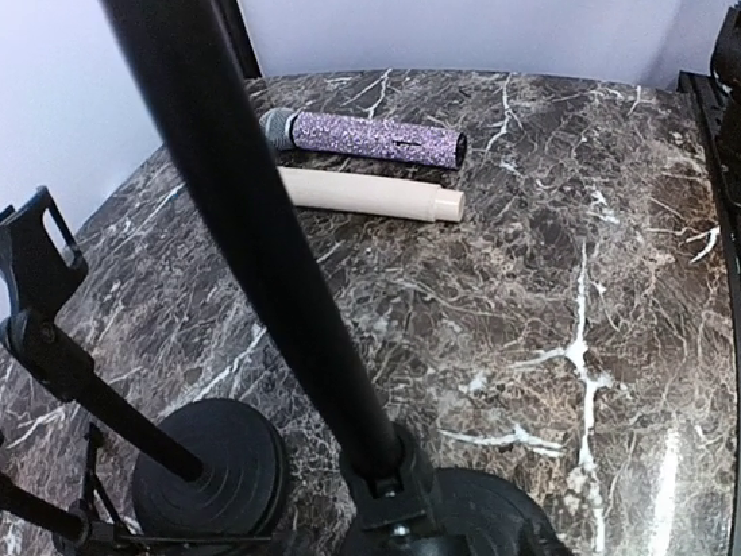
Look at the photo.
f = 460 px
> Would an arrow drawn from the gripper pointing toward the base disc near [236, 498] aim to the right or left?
Left
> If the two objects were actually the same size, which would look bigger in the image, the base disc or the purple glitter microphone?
The base disc
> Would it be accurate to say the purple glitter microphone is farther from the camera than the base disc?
Yes
